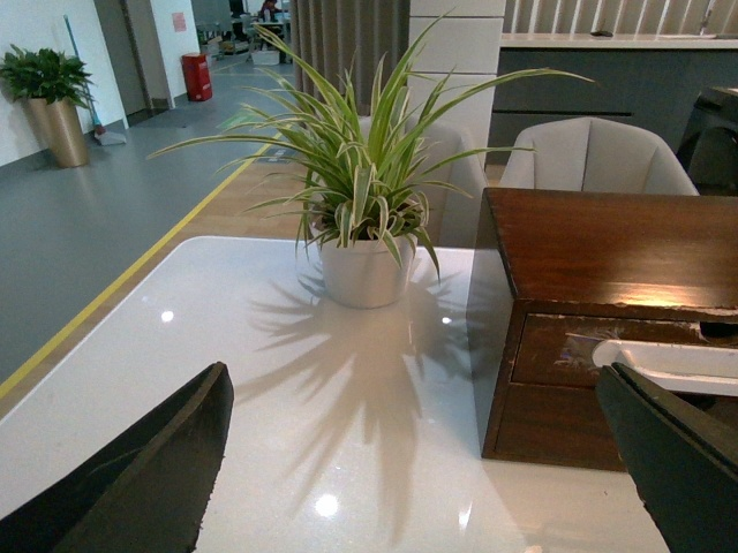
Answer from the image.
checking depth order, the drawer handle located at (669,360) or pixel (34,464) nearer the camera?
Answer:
the drawer handle located at (669,360)
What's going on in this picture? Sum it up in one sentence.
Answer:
Two dark gripper fingers reach over a glossy white table that holds a potted plant with long striped leaves and a dark wooden box with a white handle, with pale chairs and an office-like space behind.
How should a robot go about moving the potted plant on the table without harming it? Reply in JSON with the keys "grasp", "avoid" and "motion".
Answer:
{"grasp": "hold the white pot by its sides or rim", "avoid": "pulling on or crushing the long, thin leaves", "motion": "lift slowly and keep the pot upright so nothing spills"}
